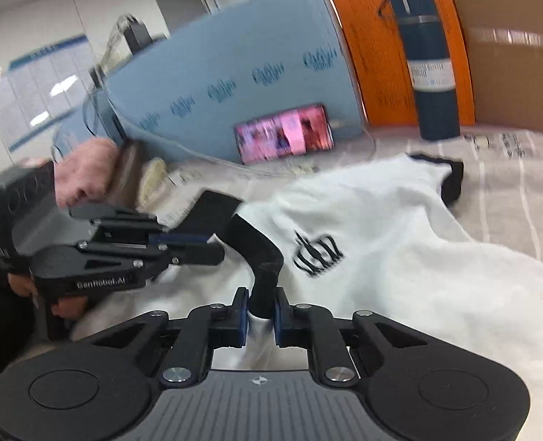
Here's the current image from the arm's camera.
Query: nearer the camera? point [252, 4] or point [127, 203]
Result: Point [252, 4], it seems.
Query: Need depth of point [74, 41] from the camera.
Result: 174.0cm, roughly.
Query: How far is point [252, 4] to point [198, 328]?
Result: Straight line: 45.7cm.
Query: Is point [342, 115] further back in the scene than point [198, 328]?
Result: yep
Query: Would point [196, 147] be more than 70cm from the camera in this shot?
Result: nope
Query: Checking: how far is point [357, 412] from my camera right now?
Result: Estimated at 4.4cm.
